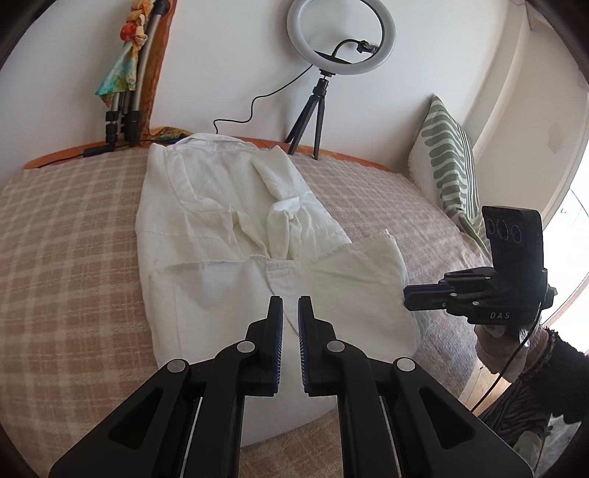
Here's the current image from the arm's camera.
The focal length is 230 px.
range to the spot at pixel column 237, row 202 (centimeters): 28.4
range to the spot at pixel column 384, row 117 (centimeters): 64.5
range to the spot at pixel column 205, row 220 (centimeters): 22.7
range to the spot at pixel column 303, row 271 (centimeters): 22.7
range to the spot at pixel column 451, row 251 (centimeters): 44.2
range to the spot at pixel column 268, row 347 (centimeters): 8.3
